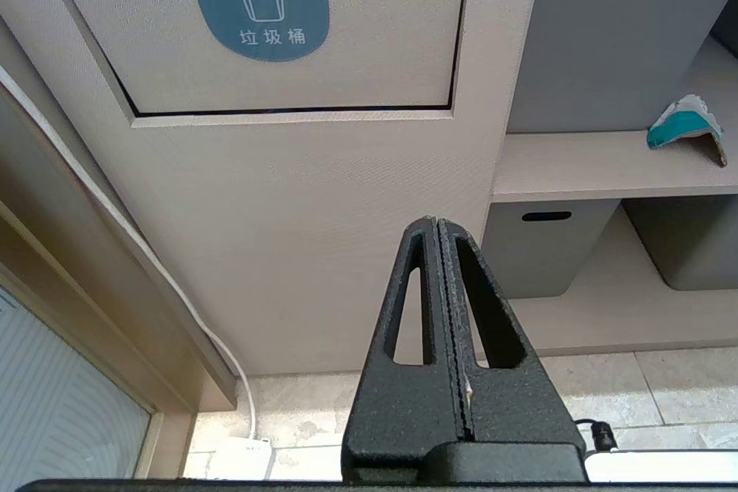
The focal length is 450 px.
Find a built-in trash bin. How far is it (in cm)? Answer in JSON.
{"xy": [267, 55], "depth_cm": 35.9}
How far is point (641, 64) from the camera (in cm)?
52.4
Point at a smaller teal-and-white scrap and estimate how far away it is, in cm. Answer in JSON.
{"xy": [686, 127], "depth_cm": 57.3}
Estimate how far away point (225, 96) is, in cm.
38.3
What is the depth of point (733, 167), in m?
0.567
